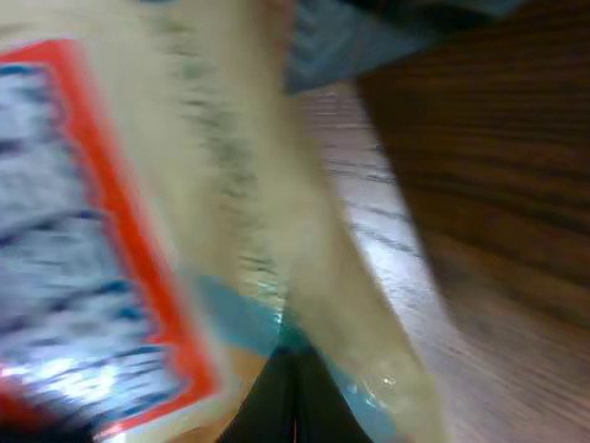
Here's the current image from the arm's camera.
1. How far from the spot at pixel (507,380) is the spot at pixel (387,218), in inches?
It comes to 2.1 in.
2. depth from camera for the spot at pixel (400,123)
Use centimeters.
The spot at pixel (400,123) sits about 10.4 cm away.
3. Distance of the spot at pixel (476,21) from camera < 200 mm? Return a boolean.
true
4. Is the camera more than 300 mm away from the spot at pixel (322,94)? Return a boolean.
false
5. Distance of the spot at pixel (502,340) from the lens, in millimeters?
Depth: 100 mm.
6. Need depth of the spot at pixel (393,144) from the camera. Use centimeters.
10.8 cm from the camera.
